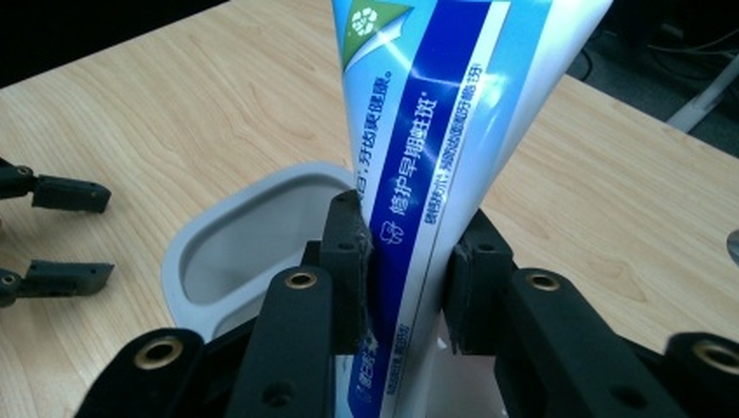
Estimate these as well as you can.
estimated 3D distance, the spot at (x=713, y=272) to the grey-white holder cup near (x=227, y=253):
11.8 in.
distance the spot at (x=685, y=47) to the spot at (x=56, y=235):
82.2 in.
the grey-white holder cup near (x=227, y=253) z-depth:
5.3 in.
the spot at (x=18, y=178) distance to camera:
8.8 in.
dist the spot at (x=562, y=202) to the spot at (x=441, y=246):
9.3 in.
